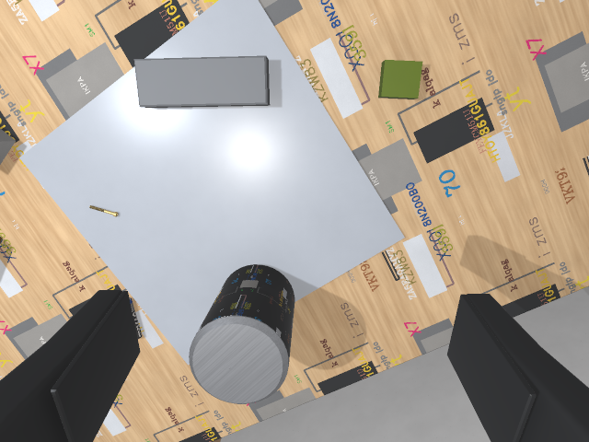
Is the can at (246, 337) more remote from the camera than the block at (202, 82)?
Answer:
No.
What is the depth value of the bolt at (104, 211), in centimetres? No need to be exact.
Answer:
36 centimetres.
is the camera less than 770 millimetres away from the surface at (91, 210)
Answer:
Yes.
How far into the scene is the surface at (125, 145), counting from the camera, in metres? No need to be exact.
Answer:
0.34 metres.
